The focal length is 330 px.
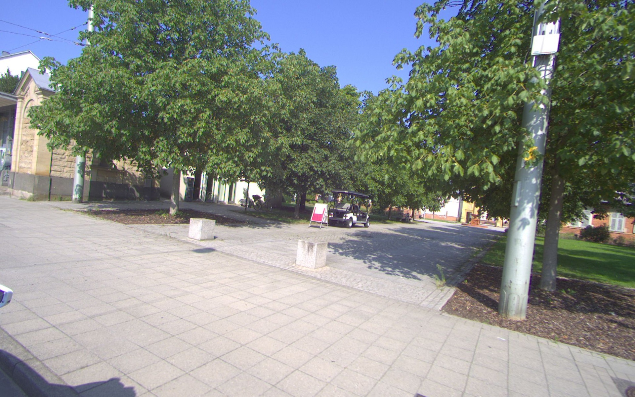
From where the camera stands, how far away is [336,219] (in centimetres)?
1698

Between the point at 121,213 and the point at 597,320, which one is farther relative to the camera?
the point at 121,213

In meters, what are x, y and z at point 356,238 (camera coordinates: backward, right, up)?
(-12.64, 1.44, -1.16)

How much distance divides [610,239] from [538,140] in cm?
4307

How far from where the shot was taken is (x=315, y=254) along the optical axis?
6.52m

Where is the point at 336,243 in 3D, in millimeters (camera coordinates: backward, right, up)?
(-10716, 587, -1133)

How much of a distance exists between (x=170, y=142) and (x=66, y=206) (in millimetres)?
6703

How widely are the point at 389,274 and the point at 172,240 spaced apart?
5.29m

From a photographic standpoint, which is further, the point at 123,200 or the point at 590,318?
the point at 123,200

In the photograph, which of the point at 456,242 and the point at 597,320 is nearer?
the point at 597,320

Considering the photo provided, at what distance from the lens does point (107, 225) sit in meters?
9.46

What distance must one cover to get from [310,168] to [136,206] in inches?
344

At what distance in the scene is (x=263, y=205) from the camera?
72.0 ft

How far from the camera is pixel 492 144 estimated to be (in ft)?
18.2

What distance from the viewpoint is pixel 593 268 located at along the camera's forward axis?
11331mm

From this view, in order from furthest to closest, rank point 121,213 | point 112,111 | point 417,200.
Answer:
point 417,200 → point 121,213 → point 112,111

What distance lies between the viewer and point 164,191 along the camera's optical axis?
20.7 metres

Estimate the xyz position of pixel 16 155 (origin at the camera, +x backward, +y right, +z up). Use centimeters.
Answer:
(-1467, -1358, 226)

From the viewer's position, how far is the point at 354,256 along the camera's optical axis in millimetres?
8522

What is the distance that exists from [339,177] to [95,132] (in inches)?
439

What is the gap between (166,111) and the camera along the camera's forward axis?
948 cm

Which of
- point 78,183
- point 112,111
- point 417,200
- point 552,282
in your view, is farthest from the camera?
point 417,200

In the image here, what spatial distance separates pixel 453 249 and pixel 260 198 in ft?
56.1
